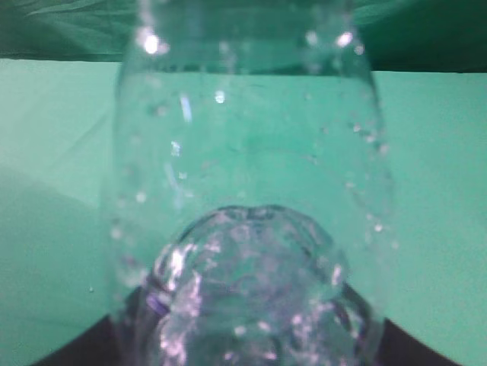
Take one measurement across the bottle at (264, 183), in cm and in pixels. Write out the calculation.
Real span ≈ 20.8 cm
Opposite edges: (109, 183), (390, 183)
Span in the image = 390 - 109 = 281 px
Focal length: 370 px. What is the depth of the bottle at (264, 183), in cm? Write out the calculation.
Depth = focal length · real span / span in the image = 370 · 20.8 / 281 = 27.4 cm
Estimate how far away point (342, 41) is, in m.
0.435
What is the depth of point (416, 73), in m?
0.405
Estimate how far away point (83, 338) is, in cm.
7.2
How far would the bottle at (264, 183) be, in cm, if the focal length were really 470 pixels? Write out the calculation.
Depth = focal length · real span / span in the image = 470 · 20.8 / 281 = 34.8 cm
